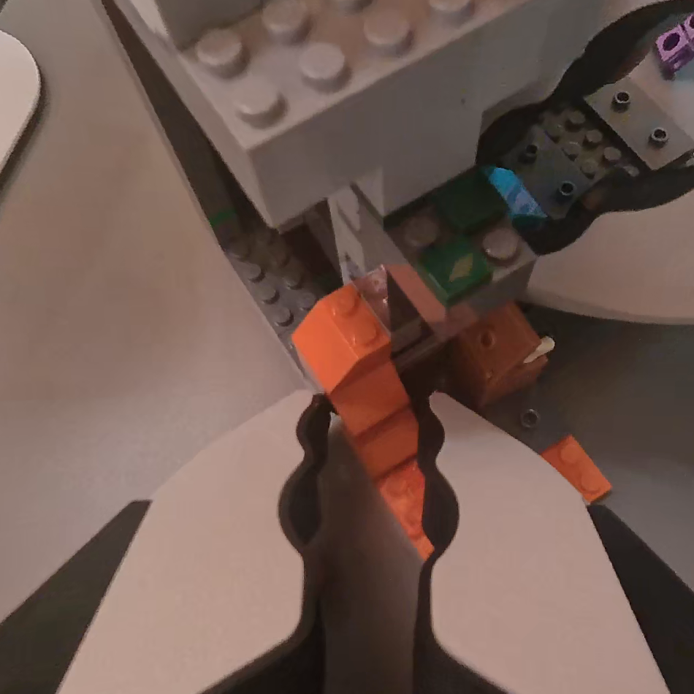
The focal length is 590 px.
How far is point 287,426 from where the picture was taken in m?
0.112

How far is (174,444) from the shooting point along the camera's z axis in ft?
0.505

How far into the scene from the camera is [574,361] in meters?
0.155

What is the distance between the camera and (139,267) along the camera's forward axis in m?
0.179

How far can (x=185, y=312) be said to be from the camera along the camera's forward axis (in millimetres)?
171

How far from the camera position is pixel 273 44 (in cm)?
7.2

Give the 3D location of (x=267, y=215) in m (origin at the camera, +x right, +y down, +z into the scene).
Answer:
(-0.010, -0.015, 0.077)

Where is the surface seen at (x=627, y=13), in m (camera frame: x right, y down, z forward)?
(0.041, -0.046, 0.092)

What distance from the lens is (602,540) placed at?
8.2cm

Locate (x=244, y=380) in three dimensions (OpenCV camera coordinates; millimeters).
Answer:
(-27, 11, 161)

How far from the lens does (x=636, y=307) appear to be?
0.109 meters

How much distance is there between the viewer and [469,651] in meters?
0.064
